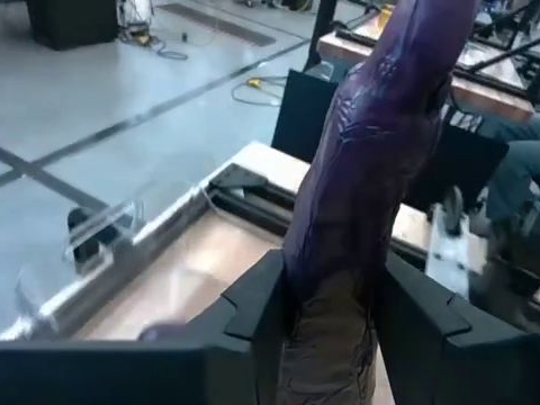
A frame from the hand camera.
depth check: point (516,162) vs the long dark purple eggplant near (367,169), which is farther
Point (516,162) is further.

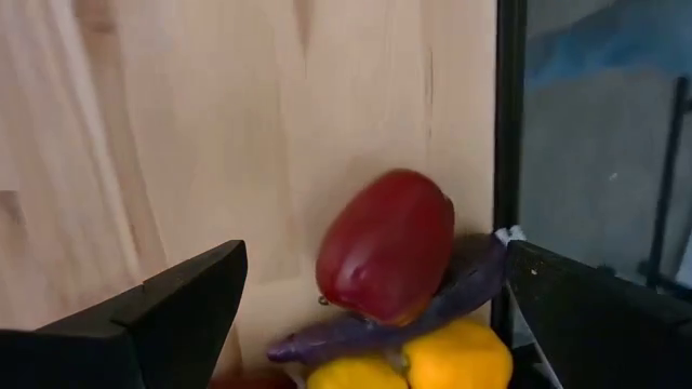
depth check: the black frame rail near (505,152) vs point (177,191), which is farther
The black frame rail near (505,152) is further.

